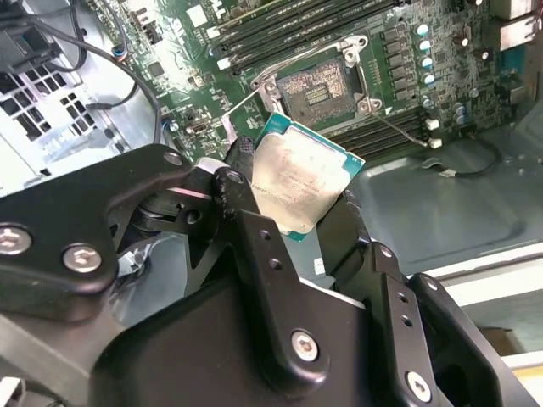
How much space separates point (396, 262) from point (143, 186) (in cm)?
8.5

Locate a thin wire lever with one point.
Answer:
(411, 136)

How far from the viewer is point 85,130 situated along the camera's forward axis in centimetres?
30.5

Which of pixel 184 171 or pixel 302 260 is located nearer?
pixel 184 171

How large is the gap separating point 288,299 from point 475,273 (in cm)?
19.1

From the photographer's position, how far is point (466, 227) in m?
0.242

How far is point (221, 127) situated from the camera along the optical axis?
12.49 inches

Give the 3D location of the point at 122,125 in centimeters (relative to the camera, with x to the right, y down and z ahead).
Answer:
(-14.6, -7.6, 33.2)

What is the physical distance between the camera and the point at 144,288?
12.97 inches

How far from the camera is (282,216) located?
0.505ft

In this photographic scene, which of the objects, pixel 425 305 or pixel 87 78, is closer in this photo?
pixel 425 305

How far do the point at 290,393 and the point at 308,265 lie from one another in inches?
8.45

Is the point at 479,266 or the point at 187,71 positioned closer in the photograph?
the point at 479,266

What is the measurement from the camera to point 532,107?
0.883ft

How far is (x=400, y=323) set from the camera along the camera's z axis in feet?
0.269

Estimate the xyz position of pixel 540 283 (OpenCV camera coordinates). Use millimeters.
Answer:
(176, 53, 215)

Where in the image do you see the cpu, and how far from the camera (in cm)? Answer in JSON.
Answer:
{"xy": [299, 183], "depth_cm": 14.4}

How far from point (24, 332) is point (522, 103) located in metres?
0.351

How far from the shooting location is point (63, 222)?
6.5 centimetres
